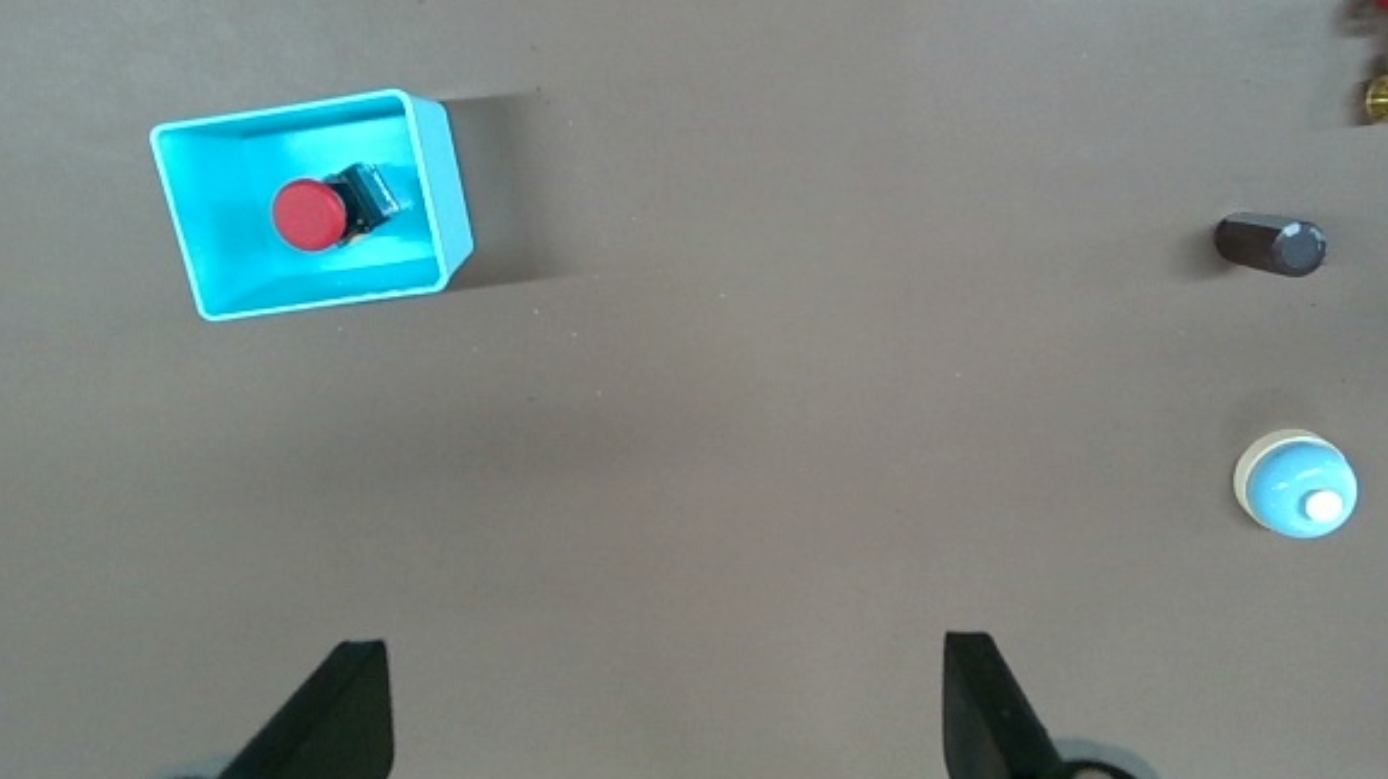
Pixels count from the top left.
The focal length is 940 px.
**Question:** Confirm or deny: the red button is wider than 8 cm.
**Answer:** nope

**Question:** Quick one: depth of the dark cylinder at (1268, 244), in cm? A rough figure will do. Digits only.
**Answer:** 49

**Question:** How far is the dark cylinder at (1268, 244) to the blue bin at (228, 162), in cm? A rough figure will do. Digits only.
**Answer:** 58

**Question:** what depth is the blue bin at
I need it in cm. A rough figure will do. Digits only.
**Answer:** 54

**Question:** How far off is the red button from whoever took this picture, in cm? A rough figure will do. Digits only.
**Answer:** 49

